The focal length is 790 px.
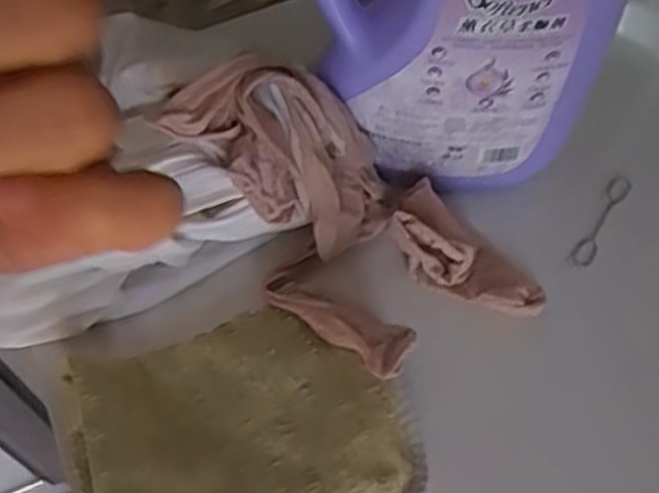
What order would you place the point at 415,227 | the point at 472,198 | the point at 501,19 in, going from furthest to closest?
the point at 472,198, the point at 415,227, the point at 501,19

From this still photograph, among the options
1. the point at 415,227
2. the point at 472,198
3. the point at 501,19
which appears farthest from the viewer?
the point at 472,198

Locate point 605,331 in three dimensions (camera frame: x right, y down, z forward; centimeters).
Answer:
(17.6, 5.5, 50.3)

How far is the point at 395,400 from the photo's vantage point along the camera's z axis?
0.419m

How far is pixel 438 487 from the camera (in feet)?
1.645

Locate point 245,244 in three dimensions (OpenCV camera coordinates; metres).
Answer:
(-0.053, -0.001, 0.502)

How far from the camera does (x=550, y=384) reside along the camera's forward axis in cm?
50.7

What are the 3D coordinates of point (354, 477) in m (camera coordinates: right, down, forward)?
(0.012, 0.114, 0.388)

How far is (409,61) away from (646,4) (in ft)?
0.888

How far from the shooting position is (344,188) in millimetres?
495

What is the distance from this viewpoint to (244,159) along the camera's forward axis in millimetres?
418

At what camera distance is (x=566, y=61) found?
43.2 cm

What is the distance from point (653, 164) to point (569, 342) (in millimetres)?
141

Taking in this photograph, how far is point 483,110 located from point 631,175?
14.2 cm

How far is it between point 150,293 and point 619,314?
297 millimetres

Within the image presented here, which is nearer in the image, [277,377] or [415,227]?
[277,377]

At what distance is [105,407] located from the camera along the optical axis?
41.0 cm

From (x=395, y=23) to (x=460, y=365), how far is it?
223 millimetres

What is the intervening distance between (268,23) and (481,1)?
0.242 meters

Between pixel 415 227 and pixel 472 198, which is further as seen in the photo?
pixel 472 198

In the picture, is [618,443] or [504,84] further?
[618,443]

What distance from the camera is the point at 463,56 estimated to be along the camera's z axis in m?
0.428

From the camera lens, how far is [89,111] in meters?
0.139
